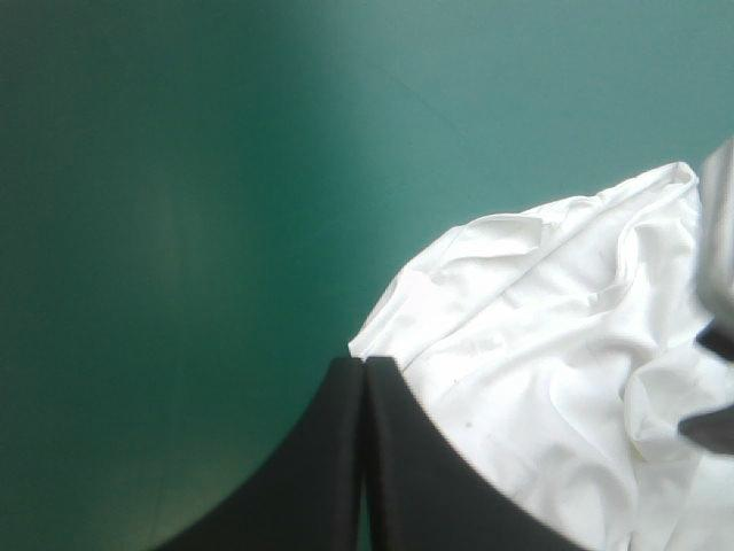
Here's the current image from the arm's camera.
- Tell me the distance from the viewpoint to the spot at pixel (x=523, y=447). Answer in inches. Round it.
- 14 inches.
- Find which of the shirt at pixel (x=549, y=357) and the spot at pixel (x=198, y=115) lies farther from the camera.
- The spot at pixel (x=198, y=115).
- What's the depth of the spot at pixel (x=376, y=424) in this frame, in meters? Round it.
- 0.09 meters.
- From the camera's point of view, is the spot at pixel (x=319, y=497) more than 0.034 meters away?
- Yes.
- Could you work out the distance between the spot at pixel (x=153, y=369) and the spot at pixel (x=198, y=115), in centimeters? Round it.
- 21 centimeters.
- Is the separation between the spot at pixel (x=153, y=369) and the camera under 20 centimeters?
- No.
